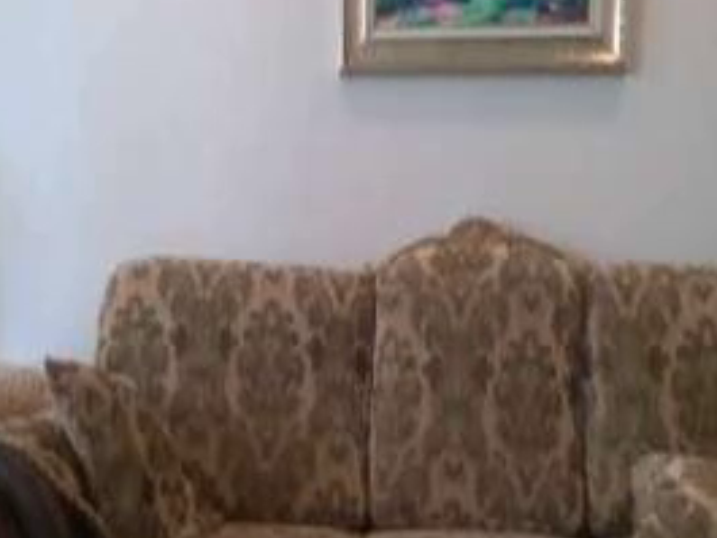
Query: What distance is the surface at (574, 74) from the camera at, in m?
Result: The depth is 2.612 m.
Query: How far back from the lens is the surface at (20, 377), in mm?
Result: The depth is 2417 mm.
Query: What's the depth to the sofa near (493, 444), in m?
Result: The sofa near (493, 444) sits about 2.231 m away.
